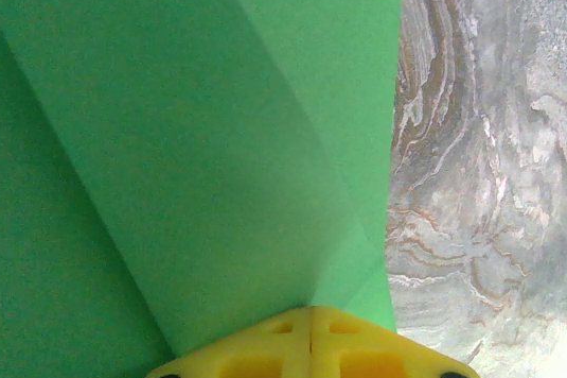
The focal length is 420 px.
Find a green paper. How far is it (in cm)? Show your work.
Location: (226, 207)
Edge pixels: (72, 161), (269, 55)
Size in pixels = √((269 - 72)² + (161 - 55)²) = 224 px
Physical size ≈ 3.5 cm
Depth = focal length × physical size / size in pixels = 420 × 3.5 / 224 = 6.6 cm
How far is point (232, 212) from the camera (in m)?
0.071
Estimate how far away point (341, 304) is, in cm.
10.0
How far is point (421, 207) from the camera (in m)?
0.116
